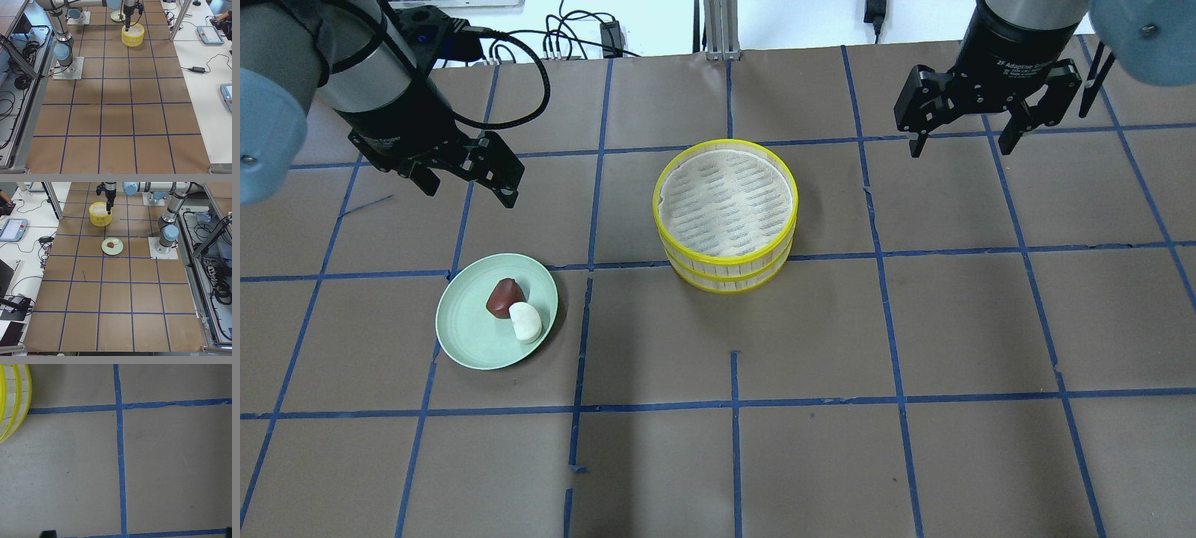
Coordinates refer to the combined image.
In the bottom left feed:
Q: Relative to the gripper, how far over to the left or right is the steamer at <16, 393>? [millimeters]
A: 151 mm left
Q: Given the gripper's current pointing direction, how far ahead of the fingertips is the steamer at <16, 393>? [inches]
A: 8.8 in
